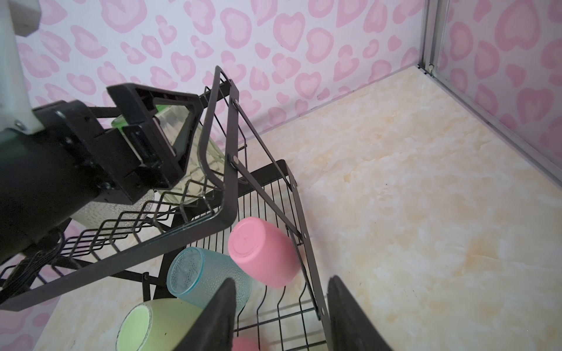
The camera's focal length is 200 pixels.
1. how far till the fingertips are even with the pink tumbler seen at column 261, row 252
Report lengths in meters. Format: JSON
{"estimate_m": 0.116}
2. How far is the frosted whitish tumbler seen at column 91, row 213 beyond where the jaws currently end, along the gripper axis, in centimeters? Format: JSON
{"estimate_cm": 11.7}
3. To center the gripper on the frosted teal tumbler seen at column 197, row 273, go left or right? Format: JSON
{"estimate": "left"}
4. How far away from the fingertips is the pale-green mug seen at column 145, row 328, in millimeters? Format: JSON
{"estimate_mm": 262}
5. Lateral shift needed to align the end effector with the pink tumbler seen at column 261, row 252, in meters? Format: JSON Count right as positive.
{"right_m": -0.020}
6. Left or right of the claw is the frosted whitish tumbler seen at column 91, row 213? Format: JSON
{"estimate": "left"}
